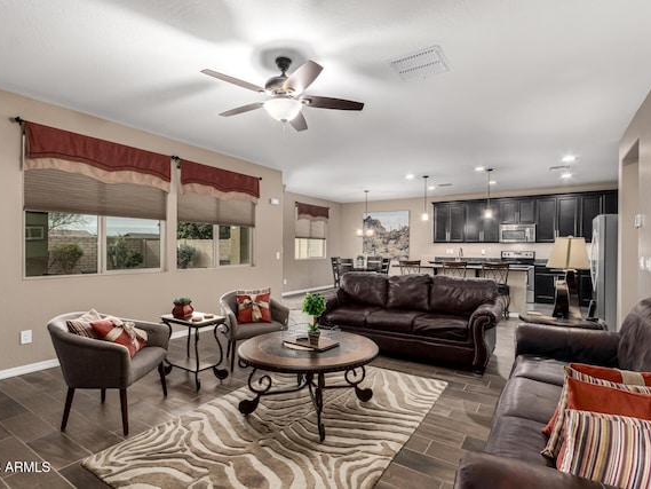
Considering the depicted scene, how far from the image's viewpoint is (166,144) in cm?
473

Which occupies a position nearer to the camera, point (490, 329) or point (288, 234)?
point (490, 329)

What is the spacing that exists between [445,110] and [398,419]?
9.73 feet

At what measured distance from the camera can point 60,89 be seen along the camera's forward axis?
3356 millimetres

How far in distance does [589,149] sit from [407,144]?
2.61m

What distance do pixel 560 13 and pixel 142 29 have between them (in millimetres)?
2643

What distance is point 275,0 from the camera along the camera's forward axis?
2093 millimetres

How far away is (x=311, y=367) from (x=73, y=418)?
5.78ft

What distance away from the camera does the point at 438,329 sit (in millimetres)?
3619

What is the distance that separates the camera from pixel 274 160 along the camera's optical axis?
5.89 meters

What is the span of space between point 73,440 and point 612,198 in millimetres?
9098

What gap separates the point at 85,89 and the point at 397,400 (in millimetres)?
3893

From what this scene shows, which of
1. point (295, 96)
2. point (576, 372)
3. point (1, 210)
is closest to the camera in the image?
point (576, 372)

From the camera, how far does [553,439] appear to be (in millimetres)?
1251

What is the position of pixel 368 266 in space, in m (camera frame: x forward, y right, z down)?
(9.46, 1.17, 0.58)

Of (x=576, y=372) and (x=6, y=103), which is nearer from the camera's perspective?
(x=576, y=372)

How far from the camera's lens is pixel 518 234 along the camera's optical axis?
8132mm

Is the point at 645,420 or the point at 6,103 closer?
the point at 645,420

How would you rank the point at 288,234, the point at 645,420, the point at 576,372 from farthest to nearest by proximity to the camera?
the point at 288,234 → the point at 576,372 → the point at 645,420

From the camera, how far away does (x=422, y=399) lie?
284 cm

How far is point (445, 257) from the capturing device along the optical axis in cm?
928

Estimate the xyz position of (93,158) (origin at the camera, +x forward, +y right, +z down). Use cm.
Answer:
(395, -253, -94)

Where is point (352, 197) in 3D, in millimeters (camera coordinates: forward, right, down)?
(9958, 783, -1317)
